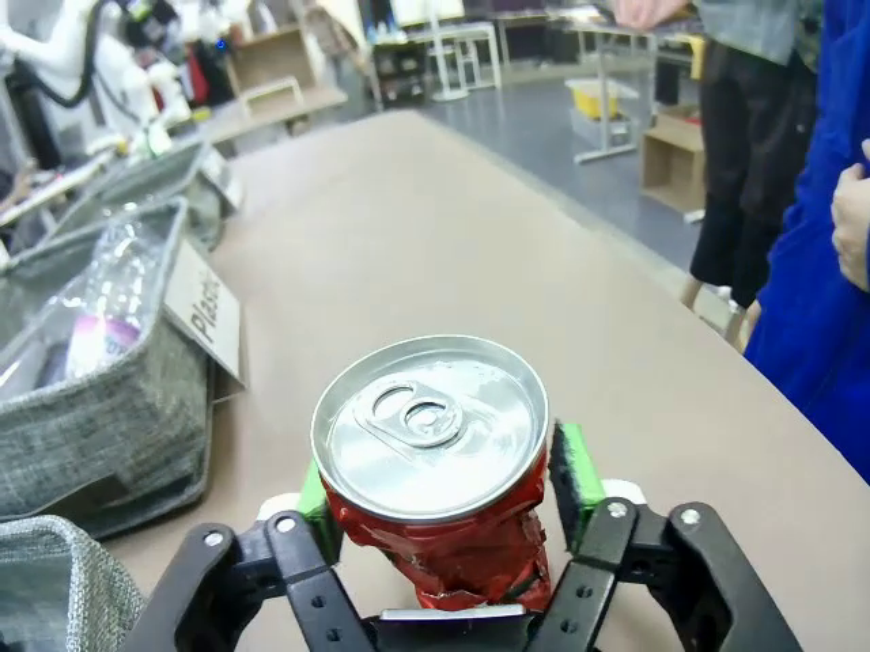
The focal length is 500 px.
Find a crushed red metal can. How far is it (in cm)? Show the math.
Position in the image: (430, 428)
Endpoints: (321, 472), (544, 472)
Size in pixels = 544 - 321 = 223 px
True size ≈ 4.7 cm
Depth = focal length · true size / size in pixels = 500 · 4.7 / 223 = 10.5 cm
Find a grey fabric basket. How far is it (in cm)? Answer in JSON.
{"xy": [103, 448], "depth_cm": 20.0}
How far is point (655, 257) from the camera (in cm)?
188.5
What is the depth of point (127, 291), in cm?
28.9
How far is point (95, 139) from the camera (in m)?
2.021
